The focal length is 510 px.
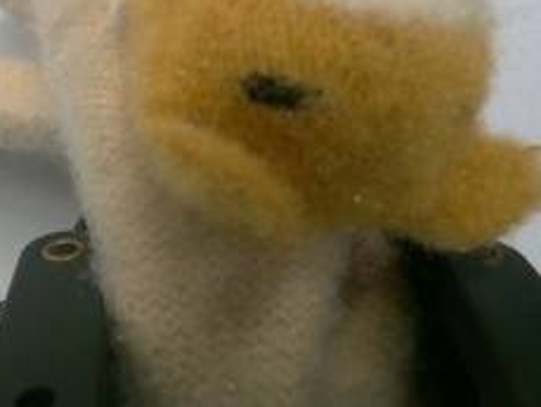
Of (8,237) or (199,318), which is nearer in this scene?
(199,318)

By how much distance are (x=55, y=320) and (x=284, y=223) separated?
0.103ft

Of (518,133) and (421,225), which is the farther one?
(518,133)

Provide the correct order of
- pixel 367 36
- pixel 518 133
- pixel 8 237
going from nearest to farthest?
pixel 367 36, pixel 8 237, pixel 518 133

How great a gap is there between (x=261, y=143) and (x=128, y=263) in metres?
0.025

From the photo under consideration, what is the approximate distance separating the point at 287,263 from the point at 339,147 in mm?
18

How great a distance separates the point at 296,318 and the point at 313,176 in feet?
0.063

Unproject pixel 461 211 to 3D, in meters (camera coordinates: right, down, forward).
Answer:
(0.024, 0.001, 0.068)

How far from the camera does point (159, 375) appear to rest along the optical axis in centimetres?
6.6

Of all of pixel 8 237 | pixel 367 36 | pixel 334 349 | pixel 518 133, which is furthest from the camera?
pixel 518 133

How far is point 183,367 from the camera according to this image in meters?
0.066

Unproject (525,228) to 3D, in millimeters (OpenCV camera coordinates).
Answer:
(65, 6, 140)

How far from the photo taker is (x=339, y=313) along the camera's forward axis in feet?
0.245

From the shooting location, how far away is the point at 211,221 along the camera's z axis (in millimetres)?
66

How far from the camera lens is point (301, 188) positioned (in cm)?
6.3

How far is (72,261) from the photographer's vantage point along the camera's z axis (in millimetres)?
75

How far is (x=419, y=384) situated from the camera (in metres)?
0.080

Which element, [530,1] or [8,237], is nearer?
[8,237]

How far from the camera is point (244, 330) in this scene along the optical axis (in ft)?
0.219

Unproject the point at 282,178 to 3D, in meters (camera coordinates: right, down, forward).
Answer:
(0.001, -0.003, 0.062)

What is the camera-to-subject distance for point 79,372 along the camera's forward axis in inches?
2.19
